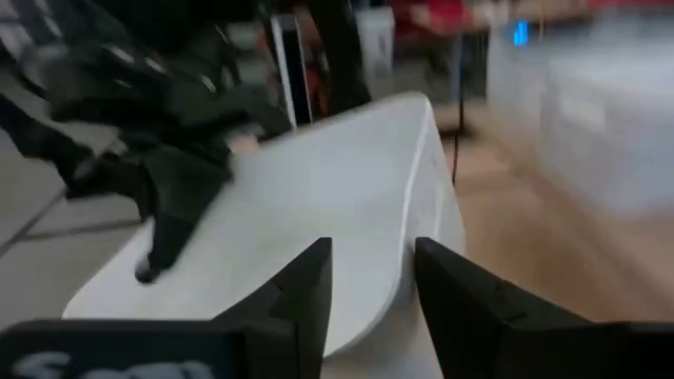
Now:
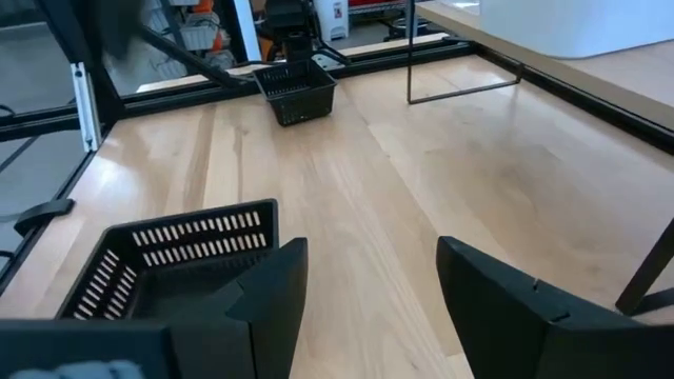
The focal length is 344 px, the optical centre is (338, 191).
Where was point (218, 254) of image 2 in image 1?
hidden
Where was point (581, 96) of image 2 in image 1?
hidden
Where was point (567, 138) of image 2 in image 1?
[603, 242]
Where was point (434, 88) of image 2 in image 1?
[482, 171]
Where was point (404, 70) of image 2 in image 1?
[455, 145]
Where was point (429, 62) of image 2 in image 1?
[478, 139]
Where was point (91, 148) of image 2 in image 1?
hidden
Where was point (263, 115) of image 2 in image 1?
hidden
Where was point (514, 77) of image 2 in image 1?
hidden
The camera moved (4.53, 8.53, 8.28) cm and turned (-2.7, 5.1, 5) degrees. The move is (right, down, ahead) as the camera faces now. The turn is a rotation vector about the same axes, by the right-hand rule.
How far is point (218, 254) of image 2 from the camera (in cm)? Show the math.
In image 1: hidden, so can't triangulate
Estimated depth ≈ 32.6 cm
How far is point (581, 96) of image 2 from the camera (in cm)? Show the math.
In image 1: hidden, so can't triangulate
Estimated depth ≈ 48.4 cm
